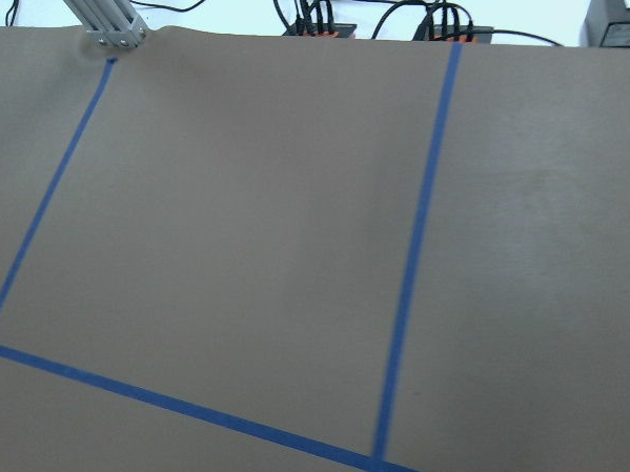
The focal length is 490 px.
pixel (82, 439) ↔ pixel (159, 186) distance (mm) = 245
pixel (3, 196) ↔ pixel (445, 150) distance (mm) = 483
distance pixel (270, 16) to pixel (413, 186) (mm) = 399
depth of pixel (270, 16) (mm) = 687
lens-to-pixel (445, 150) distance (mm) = 437
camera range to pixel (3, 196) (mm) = 547
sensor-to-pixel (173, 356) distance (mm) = 420
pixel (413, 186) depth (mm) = 430
